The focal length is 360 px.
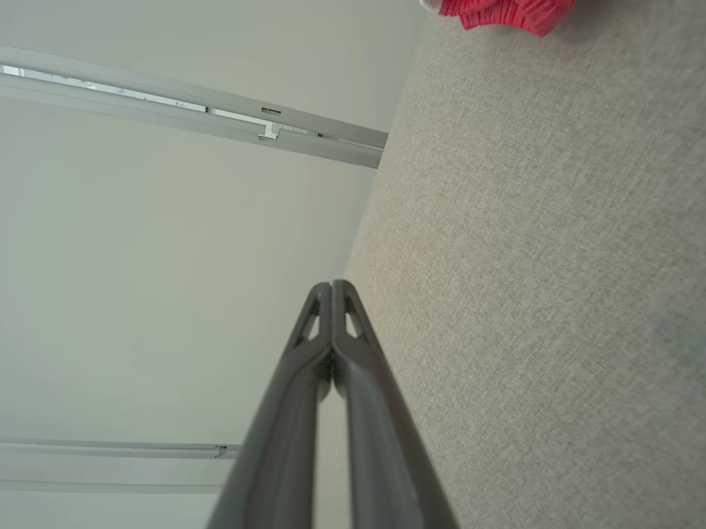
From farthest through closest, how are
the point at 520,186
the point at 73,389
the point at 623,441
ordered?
the point at 73,389
the point at 520,186
the point at 623,441

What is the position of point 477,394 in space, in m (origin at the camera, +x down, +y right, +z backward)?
(0.069, 0.065, -0.197)

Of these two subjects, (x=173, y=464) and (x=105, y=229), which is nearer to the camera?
(x=105, y=229)

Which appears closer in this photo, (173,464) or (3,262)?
(3,262)

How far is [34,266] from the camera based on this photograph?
2.151 feet

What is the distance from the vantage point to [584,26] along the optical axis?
0.546 ft

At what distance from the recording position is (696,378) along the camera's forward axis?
11.5 centimetres

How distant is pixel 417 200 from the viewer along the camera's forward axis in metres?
0.29

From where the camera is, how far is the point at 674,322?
12.2cm

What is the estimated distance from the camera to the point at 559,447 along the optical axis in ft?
0.50

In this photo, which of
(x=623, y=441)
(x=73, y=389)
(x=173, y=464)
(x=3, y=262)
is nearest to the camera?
(x=623, y=441)

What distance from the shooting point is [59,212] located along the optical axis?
621mm

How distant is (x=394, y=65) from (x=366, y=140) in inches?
5.46

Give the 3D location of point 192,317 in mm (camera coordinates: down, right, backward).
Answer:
(123, -374, -811)

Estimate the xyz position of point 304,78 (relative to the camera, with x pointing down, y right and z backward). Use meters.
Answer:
(-0.333, -0.086, -0.634)

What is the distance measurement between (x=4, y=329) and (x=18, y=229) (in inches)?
10.31

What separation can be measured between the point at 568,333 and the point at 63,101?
73.8cm

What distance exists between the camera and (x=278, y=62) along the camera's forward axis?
2.008ft

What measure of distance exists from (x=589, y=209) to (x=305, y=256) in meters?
0.68

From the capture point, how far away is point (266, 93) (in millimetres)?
634

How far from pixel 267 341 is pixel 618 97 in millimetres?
863

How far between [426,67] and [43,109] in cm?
61.8

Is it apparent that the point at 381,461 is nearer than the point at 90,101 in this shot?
Yes
